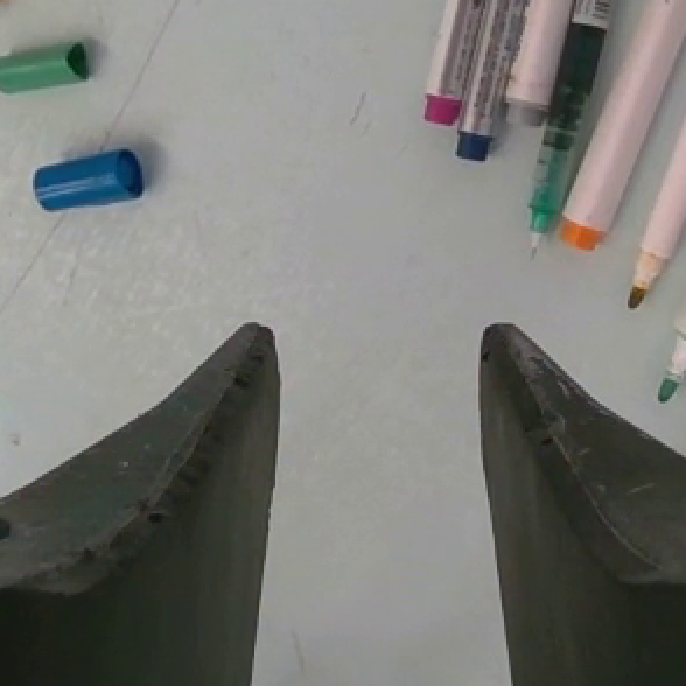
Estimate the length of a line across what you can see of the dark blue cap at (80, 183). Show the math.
Actual span ≈ 3.4 cm
Edges: (37, 192), (140, 172)
Span in the image = √((140 - 37)² + (192 - 172)²) = 105 px
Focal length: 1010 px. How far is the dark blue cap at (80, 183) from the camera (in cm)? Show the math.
Depth = focal length × actual span / span in the image = 1010 × 3.4 / 105 = 32.7 cm
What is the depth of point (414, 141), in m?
0.292
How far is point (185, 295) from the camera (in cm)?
31.7
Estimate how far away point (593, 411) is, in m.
0.106
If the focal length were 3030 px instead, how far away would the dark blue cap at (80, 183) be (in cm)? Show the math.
Depth = focal length × actual span / span in the image = 3030 × 3.4 / 105 = 98.1 cm
